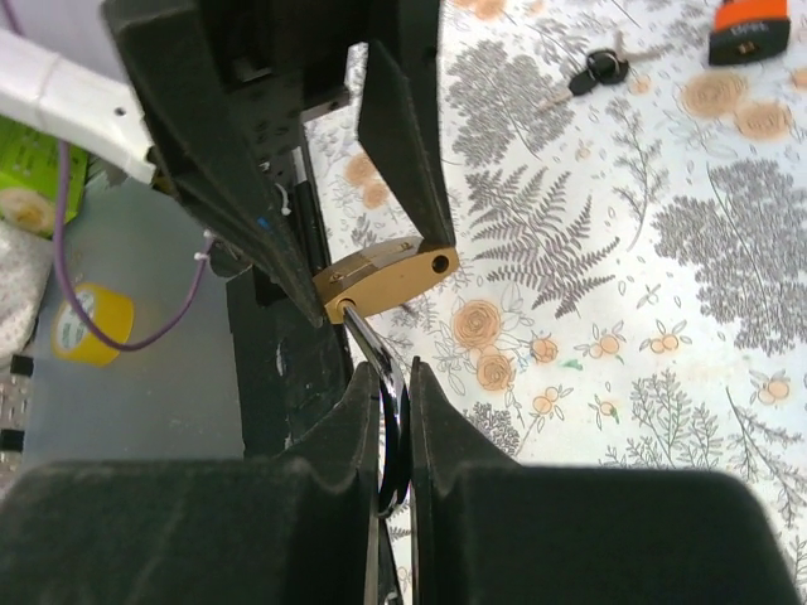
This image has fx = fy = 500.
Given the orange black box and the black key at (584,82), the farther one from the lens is the black key.
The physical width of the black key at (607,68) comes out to 3 cm.
